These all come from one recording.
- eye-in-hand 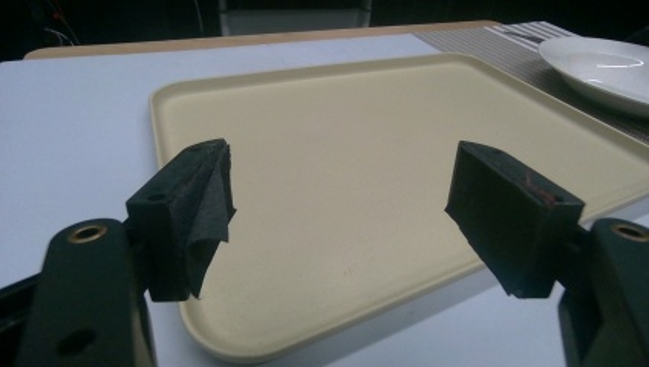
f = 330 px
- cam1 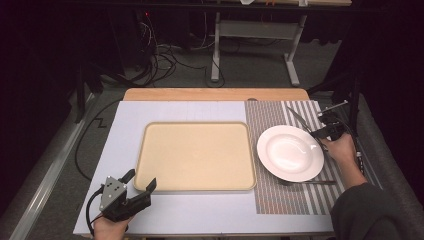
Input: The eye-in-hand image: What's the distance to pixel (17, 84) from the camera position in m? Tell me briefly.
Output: Relative to the camera, pixel (17, 84) sits at a depth of 0.316 meters.
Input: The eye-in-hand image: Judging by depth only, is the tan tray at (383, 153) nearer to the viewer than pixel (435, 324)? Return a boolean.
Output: false
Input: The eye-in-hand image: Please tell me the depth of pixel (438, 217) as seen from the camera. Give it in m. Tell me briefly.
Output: Measured from the camera, pixel (438, 217) is 0.244 meters away.
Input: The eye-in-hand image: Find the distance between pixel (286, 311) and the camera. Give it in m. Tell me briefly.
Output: Seen from the camera, pixel (286, 311) lies at a depth of 0.186 meters.
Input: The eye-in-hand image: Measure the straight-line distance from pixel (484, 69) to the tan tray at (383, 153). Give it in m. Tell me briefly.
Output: Straight-line distance, pixel (484, 69) to the tan tray at (383, 153): 0.249 meters.
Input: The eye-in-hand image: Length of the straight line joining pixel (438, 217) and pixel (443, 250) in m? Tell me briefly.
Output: Going straight from pixel (438, 217) to pixel (443, 250) covers 0.028 meters.
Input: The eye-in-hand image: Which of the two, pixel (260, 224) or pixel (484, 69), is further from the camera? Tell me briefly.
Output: Depth comparison of pixel (260, 224) and pixel (484, 69): the farther is pixel (484, 69).
